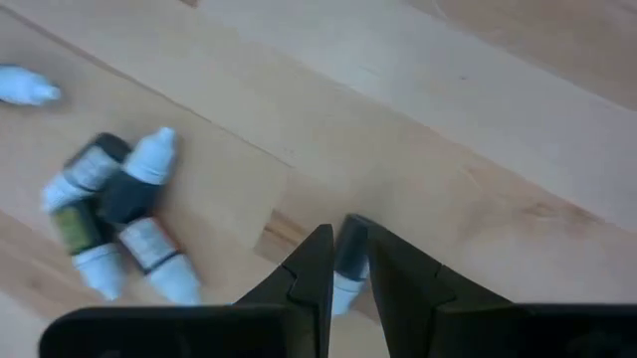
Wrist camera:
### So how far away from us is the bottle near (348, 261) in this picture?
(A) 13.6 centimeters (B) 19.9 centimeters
A

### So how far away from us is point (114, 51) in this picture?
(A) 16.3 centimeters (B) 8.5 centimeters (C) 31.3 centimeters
A

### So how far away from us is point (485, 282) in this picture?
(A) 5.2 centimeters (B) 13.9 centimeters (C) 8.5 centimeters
B

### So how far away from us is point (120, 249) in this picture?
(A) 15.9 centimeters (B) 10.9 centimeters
A

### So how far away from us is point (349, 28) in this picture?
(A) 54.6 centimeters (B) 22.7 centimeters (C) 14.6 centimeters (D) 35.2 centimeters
C

